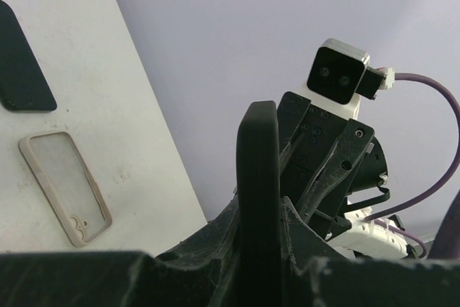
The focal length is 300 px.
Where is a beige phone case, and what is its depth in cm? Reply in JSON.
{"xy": [50, 151], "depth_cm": 37.6}
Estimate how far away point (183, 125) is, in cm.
78.9
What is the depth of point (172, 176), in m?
0.685
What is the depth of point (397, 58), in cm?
75.9
